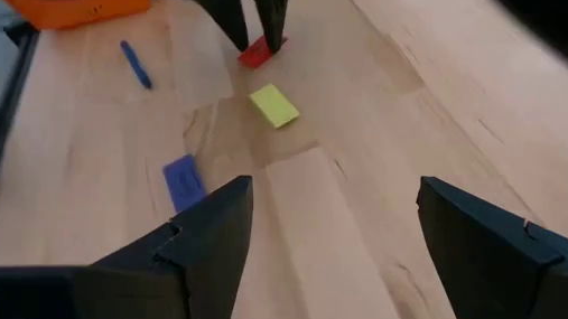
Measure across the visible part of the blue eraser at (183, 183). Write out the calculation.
True size ≈ 2.1 cm
Endpoints: (169, 189), (199, 177)
Apparent size = √((199 − 169)² + (189 − 177)²) = 32 px
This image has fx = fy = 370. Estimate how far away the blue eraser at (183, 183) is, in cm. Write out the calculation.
Distance = focal length × true size ÷ apparent size = 370 × 2.1 ÷ 32 = 24.3 cm
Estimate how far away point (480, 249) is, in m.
0.08
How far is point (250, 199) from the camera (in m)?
0.10
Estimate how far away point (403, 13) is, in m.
0.34
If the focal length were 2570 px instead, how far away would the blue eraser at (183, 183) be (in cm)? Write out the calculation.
Distance = focal length × true size ÷ apparent size = 2570 × 2.1 ÷ 32 = 168.7 cm
